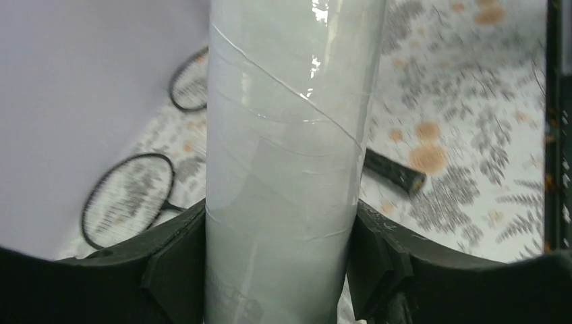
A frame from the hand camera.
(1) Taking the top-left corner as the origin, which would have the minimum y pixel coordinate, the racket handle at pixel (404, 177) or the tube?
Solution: the tube
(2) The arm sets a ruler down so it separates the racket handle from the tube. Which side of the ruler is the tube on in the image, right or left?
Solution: left
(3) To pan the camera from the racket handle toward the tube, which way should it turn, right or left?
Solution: left
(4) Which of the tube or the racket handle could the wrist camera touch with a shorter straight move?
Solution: the tube
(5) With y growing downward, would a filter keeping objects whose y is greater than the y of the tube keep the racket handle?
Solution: yes
